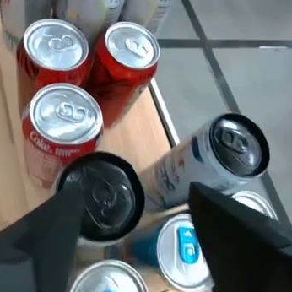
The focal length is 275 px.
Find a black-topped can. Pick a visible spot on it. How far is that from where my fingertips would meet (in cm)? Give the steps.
Where the fingertips would meet: at (142, 197), depth ~ 10.9 cm
Black-topped can: at (101, 195), depth ~ 16.2 cm
Forward = object depth - fingertip depth = 16.2 - 10.9 = 5.3 cm
Right of the fingertips ~ -1.9 cm
Down from the fingertips ~ 0.9 cm
Straight-line distance = sqrt(forward**2 + right**2 + down**2) = sqrt(5.3**2 + (-1.9)**2 + 0.9**2) = 5.7 cm
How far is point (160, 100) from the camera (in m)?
0.454
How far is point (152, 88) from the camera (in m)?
0.450
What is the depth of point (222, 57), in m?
1.836
